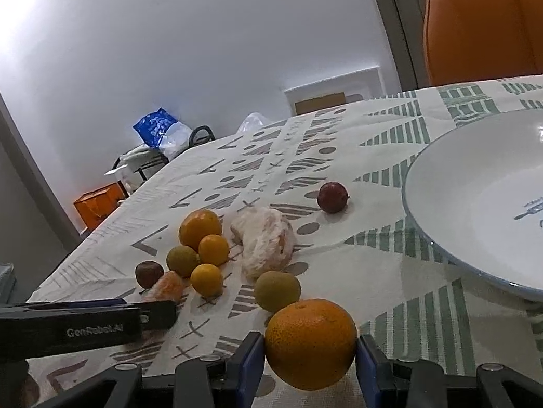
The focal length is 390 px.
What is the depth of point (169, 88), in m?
1.882
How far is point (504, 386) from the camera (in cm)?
7.9
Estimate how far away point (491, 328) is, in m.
0.176
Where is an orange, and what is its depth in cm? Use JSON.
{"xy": [309, 343], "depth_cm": 13.1}
